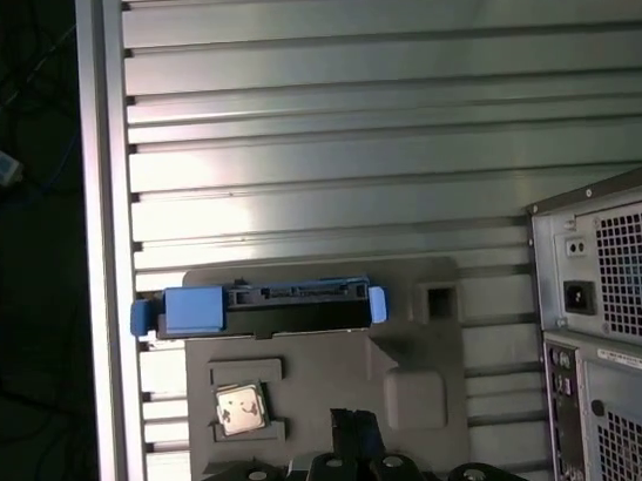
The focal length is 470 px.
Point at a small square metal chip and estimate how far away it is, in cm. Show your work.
Pixel: (241, 408)
Edge pixels: (216, 413), (265, 403)
Apparent span = √((265 − 216)² + (413 − 403)²) = 50 px
Actual span ≈ 3.7 cm
Depth = focal length × actual span ÷ apparent span = 470 × 3.7 ÷ 50 = 34.8 cm
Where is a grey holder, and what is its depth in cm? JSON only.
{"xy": [323, 360], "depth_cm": 36.1}
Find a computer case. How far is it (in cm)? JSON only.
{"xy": [628, 318], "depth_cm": 28.9}
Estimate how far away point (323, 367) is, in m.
0.361
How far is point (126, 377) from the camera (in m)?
0.364
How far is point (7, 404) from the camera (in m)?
1.139
